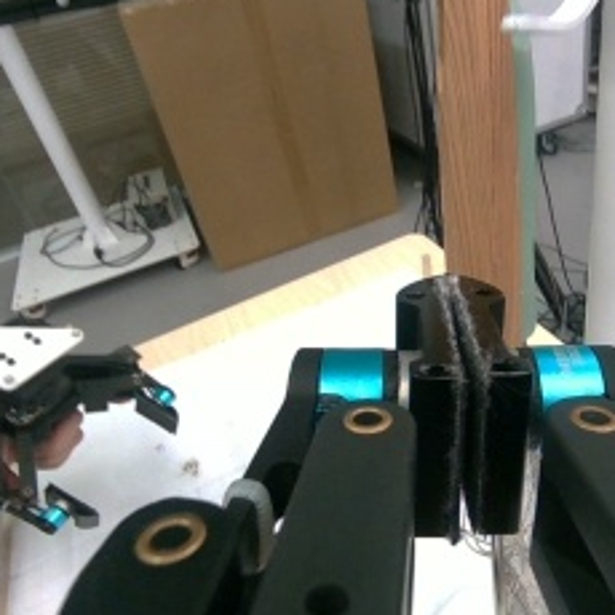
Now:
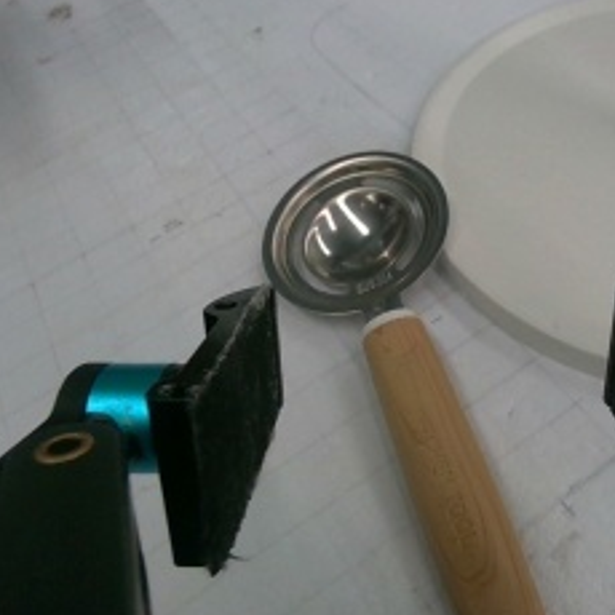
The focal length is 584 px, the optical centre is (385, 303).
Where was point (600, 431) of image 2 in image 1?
out of view
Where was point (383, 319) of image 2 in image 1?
out of view
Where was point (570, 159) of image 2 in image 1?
out of view
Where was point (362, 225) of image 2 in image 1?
out of view
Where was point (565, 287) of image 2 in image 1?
out of view
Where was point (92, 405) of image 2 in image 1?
on the gripper
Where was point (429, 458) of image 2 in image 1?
out of view
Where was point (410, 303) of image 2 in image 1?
out of view
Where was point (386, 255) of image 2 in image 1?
out of view
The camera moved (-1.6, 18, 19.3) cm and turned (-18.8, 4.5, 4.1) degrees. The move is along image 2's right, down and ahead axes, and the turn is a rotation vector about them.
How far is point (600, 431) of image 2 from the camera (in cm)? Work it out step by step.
In image 1: out of view, so can't triangulate
Depth ~ 17.5 cm
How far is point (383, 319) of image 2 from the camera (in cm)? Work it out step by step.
In image 1: out of view, so can't triangulate
Depth ~ 18.6 cm
